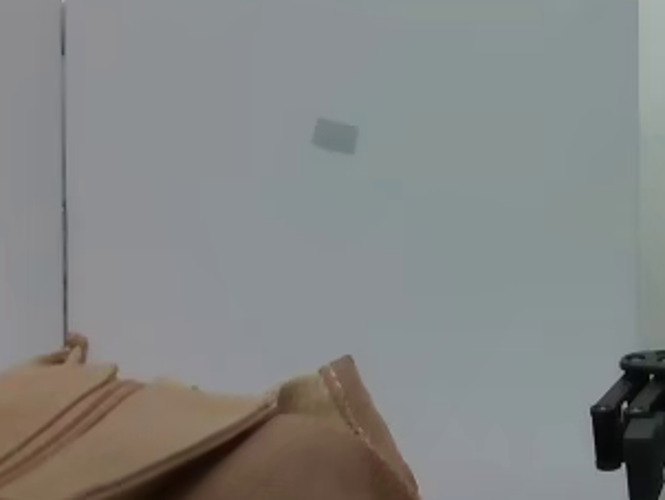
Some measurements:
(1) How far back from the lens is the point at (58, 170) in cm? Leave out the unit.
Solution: 95.1
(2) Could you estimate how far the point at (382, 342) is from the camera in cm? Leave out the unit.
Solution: 92.8
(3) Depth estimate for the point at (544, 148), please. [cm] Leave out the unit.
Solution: 88.5
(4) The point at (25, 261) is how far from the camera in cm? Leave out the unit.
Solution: 93.4
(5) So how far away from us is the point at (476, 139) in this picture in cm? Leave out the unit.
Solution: 89.4
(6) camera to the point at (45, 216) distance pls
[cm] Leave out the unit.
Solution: 94.7
